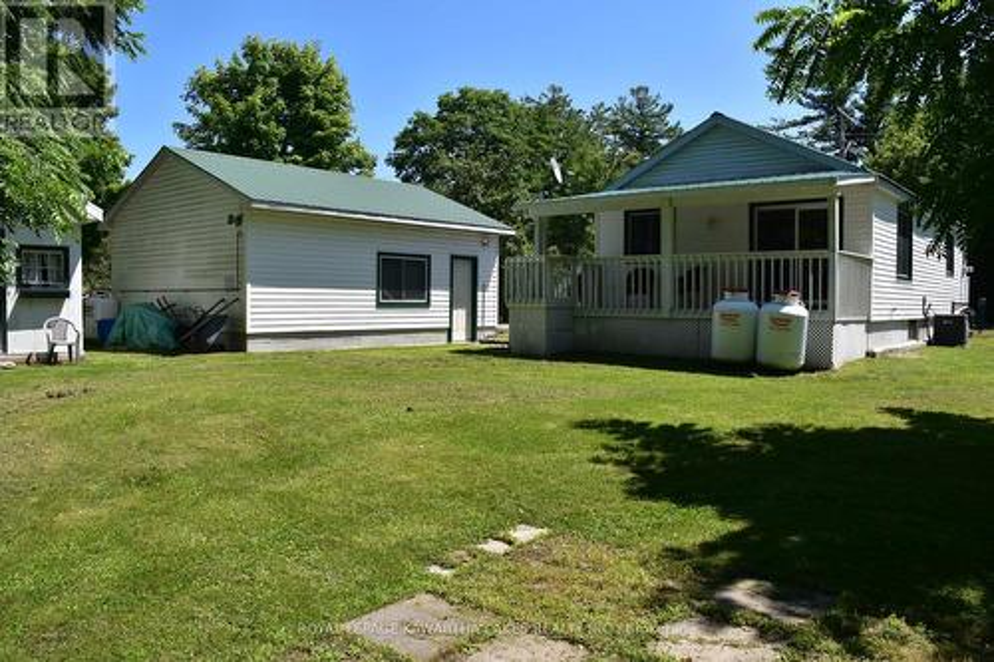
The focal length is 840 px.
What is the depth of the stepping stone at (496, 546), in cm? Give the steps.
Opposite edges: (477, 544), (511, 550)
Actual span ≈ 17.9 cm
Span in the image = √((511 − 477)² + (550 − 544)²) = 35 px
Distance = focal length × actual span ÷ span in the image = 840 × 17.9 ÷ 35 = 429.6 cm
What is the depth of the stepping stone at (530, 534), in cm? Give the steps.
Opposite edges: (507, 538), (548, 529)
Actual span ≈ 23.3 cm
Span in the image = √((548 − 507)² + (538 − 529)²) = 42 px
Distance = focal length × actual span ÷ span in the image = 840 × 23.3 ÷ 42 = 466.0 cm
